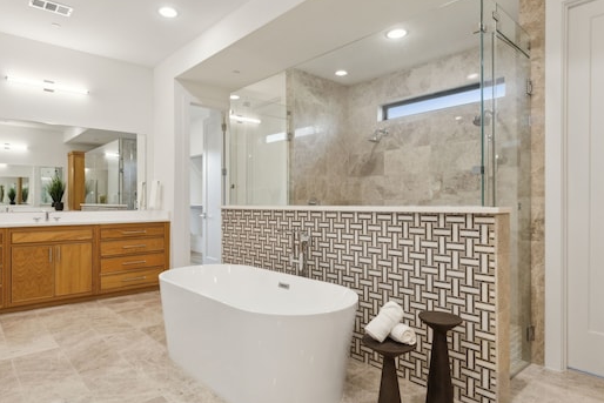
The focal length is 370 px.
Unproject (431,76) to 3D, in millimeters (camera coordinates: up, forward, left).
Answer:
(1290, 3915, -1329)

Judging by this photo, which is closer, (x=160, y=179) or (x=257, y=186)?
(x=257, y=186)

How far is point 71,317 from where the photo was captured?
3.20 meters

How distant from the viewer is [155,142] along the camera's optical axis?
454cm

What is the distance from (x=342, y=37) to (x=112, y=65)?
279 centimetres

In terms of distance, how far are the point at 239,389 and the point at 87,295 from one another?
267cm

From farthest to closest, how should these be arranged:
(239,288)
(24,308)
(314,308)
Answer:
(24,308)
(239,288)
(314,308)

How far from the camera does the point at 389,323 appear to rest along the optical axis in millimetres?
1799

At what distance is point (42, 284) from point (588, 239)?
172 inches

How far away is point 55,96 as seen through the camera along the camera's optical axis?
3.86 meters

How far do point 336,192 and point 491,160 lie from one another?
2.11 metres

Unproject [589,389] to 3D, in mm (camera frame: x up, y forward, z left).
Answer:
(-1027, 2154, -1562)

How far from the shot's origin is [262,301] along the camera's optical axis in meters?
2.68

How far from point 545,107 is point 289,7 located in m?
1.89

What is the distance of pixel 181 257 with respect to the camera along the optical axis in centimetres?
438

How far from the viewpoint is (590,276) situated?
2376 millimetres

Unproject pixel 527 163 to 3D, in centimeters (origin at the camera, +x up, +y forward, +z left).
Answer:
(25, 251, -145)

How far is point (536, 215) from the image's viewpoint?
2486 millimetres

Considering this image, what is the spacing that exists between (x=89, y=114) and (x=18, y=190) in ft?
3.66

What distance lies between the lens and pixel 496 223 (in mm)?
1875

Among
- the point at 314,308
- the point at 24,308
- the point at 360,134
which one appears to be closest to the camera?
the point at 314,308

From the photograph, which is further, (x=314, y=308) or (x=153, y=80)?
(x=153, y=80)

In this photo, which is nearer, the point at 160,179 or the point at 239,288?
the point at 239,288
